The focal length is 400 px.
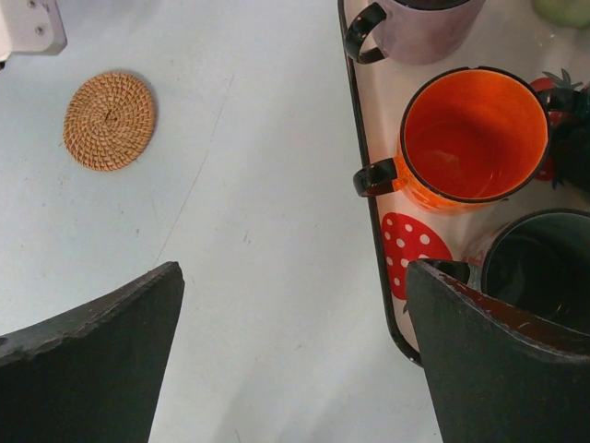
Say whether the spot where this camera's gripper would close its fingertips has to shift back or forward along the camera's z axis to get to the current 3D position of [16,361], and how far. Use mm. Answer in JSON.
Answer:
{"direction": "back", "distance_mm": 88}

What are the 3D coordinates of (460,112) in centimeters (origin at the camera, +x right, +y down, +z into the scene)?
(12.4, -8.2, 29.5)

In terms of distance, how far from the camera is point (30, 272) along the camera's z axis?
0.387 metres

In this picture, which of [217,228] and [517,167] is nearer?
[517,167]

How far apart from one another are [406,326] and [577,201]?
0.166m

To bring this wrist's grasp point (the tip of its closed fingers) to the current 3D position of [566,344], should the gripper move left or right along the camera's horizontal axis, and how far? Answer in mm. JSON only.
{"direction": "right", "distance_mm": 50}

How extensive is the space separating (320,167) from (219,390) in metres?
0.214

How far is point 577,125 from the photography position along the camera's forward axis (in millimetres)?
260

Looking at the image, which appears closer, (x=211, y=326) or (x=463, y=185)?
(x=463, y=185)

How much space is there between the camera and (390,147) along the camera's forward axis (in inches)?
13.23

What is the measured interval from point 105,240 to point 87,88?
156 mm

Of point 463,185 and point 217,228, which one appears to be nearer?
point 463,185

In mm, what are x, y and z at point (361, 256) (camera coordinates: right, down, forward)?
(56, 29, 335)

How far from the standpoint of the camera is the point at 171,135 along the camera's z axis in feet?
1.233

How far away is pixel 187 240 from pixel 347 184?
0.501 ft

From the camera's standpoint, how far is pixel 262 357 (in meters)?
0.340

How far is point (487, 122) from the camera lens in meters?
0.295

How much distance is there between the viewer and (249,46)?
372mm

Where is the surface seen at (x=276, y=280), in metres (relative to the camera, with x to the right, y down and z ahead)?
(-0.016, 0.051, 0.345)

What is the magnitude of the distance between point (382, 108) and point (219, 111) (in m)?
0.148

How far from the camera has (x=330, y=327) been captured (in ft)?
1.093

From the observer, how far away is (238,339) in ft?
1.133

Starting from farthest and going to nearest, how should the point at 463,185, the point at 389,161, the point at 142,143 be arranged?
the point at 142,143 > the point at 463,185 > the point at 389,161

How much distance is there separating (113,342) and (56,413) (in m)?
0.023

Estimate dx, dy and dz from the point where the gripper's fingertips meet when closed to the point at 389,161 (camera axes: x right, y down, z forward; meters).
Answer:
(0.063, -0.057, 0.112)

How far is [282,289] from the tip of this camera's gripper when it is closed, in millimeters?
199

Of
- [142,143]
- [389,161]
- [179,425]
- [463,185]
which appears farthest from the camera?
[142,143]
